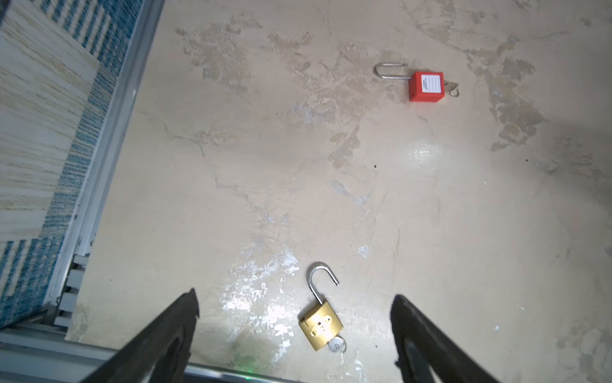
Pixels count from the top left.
Give the along-axis distance from the fingertip plane to the brass padlock. Round it. Write numbers in words.
Twelve centimetres.
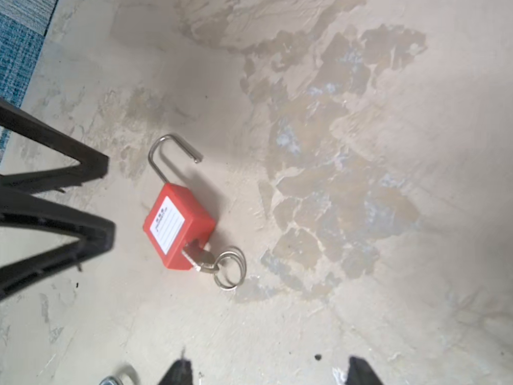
Give the along-axis distance from the fingertip plane to the white label. Round it. Write numbers in words.
Fourteen centimetres.
